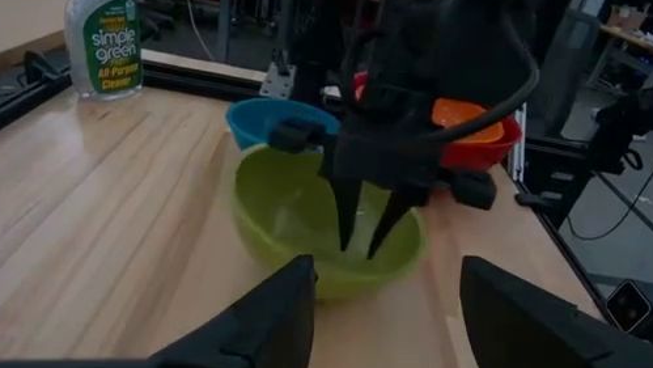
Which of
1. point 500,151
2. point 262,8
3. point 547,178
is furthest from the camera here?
point 262,8

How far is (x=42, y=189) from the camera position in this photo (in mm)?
462

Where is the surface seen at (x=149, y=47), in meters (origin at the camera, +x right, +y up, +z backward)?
(-1.273, 0.984, -3.214)

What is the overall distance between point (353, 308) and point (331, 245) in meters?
0.066

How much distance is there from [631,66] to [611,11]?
0.703m

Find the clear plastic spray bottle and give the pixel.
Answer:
(102,33)

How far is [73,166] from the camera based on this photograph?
505 millimetres

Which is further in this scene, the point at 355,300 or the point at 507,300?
the point at 355,300

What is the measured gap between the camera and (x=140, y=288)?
371 mm

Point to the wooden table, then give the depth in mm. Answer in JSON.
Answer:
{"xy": [96, 214], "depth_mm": 444}

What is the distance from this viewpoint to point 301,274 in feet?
0.300

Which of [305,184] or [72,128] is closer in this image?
[305,184]

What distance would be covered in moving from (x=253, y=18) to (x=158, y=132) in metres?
3.358

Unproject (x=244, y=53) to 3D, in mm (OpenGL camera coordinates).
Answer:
(-628, 1007, -3374)

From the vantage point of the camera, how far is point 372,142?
0.268 m

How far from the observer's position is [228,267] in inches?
16.14

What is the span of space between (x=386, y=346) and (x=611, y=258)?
237.4 centimetres

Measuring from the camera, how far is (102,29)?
24.31 inches

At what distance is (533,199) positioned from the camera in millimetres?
628
